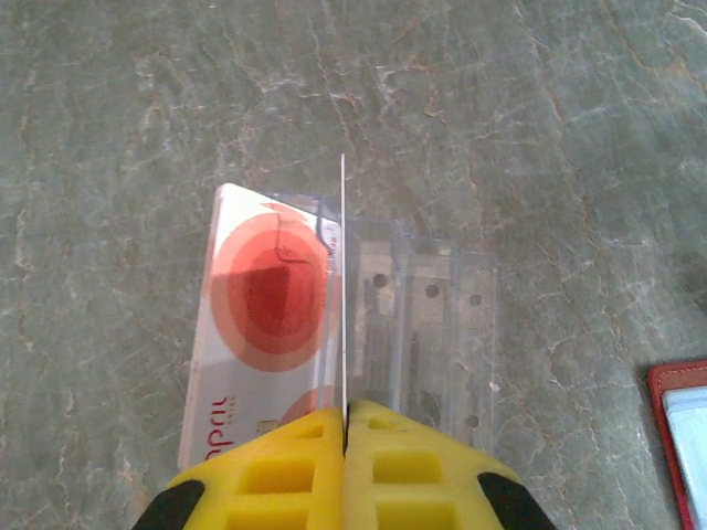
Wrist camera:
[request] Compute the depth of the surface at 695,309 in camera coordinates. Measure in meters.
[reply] I'd estimate 0.217 m.
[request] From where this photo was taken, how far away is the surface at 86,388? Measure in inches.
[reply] Its depth is about 9.5 in.
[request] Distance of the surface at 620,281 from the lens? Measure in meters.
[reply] The depth is 0.224 m.
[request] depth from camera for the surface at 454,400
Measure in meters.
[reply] I'd say 0.219 m.
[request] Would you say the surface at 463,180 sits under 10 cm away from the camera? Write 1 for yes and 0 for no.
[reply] 0
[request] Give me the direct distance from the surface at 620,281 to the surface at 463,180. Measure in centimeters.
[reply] They're about 9.7 cm apart.
